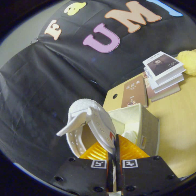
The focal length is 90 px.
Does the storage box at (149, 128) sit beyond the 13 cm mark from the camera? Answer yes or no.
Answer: yes
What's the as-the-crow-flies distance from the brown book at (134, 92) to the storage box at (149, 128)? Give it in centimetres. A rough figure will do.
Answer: 32 cm
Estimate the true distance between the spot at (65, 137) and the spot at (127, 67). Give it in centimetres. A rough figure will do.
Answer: 99 cm
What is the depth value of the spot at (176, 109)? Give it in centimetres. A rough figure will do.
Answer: 27 cm
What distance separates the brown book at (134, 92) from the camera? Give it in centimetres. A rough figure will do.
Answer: 51 cm
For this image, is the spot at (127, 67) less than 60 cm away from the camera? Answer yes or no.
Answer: no
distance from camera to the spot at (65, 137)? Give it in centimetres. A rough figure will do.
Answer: 72 cm
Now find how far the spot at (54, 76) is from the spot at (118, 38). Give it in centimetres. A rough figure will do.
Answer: 77 cm
